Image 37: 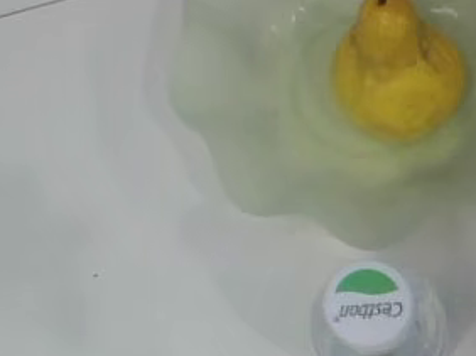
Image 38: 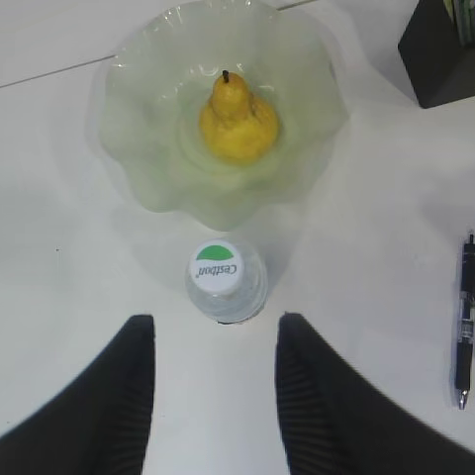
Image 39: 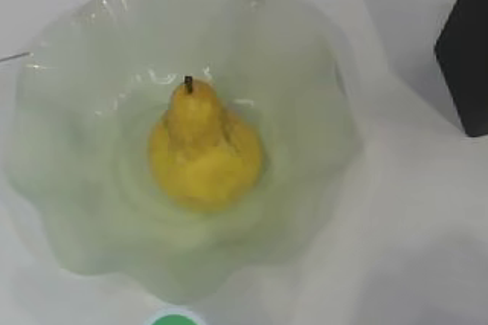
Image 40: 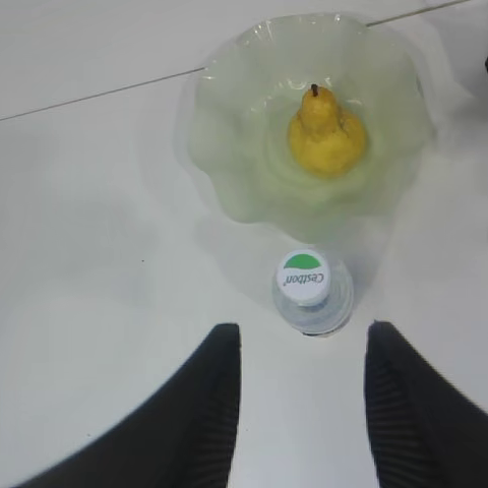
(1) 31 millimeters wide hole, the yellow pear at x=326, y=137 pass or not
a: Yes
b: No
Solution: b: No
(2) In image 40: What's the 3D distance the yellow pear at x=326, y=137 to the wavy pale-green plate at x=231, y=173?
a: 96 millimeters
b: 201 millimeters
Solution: a: 96 millimeters
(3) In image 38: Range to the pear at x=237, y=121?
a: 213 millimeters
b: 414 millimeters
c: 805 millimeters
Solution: b: 414 millimeters
